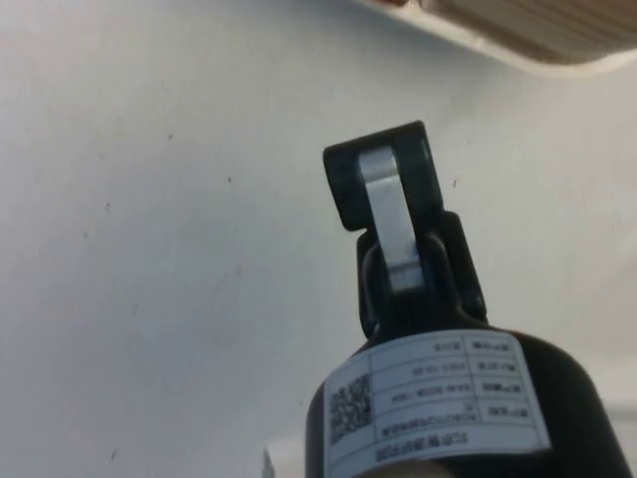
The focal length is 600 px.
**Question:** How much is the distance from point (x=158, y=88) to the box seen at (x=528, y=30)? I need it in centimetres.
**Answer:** They're about 26 cm apart.

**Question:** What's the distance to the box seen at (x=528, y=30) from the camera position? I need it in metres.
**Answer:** About 0.32 m.

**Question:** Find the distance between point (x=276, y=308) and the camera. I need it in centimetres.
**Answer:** 56 cm, roughly.

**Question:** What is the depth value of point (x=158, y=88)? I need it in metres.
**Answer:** I'd say 0.45 m.

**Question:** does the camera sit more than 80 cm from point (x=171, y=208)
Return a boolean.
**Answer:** False

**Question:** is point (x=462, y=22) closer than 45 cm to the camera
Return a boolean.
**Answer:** True

